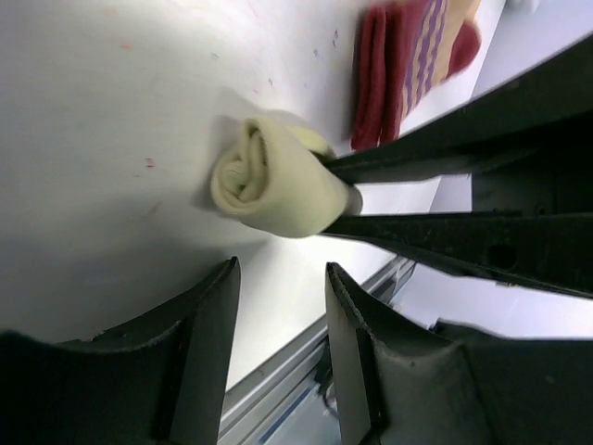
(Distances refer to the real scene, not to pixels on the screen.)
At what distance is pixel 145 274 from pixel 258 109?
6.8 centimetres

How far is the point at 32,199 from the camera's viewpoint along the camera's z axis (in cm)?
7.7

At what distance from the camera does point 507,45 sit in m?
0.538

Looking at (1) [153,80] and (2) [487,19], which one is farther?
(2) [487,19]

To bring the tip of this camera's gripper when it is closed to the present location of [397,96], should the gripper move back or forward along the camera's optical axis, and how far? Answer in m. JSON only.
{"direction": "forward", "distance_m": 0.038}

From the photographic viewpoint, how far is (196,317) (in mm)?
88

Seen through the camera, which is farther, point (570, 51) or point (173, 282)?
point (173, 282)

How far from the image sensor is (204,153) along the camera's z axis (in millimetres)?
115

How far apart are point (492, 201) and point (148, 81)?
13.6cm

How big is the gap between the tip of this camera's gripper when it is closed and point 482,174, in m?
0.096

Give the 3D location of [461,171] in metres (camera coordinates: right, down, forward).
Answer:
(0.064, -0.020, 0.138)

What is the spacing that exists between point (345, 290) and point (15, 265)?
82mm

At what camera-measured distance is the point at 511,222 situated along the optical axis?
10.0 cm

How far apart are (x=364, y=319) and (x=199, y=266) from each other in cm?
7.1

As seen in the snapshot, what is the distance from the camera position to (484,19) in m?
0.413

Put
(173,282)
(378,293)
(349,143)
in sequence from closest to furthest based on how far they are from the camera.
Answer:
(173,282) < (349,143) < (378,293)

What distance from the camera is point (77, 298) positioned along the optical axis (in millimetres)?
94

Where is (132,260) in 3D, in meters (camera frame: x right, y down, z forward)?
(-0.047, 0.010, 0.106)

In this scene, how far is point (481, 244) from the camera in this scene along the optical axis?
10.5 centimetres

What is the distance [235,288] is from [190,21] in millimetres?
90

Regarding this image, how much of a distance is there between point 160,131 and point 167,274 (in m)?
0.048

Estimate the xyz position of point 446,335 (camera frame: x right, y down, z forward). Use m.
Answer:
(0.145, 0.106, 0.347)

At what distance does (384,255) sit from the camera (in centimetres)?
41.2

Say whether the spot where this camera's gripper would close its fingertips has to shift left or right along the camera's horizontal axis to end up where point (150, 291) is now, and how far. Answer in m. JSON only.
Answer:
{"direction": "left", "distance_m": 0.041}

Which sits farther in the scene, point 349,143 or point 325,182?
point 349,143

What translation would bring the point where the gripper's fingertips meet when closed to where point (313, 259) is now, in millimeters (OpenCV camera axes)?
(18, 4, 80)

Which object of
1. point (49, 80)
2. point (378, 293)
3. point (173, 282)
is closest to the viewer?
point (49, 80)
